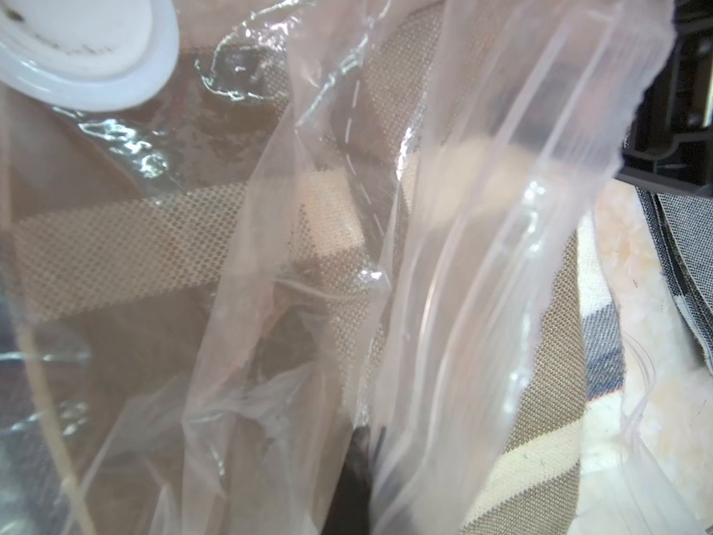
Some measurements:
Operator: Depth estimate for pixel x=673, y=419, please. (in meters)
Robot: 0.271 m.
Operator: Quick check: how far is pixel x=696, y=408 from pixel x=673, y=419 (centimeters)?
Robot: 2.8 cm.
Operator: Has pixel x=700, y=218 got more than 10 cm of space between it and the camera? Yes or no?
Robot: Yes.
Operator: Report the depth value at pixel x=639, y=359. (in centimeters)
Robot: 26.1 cm.
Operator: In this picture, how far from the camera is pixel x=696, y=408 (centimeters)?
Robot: 27.6 cm.
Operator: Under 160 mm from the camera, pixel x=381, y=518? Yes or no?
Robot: Yes.
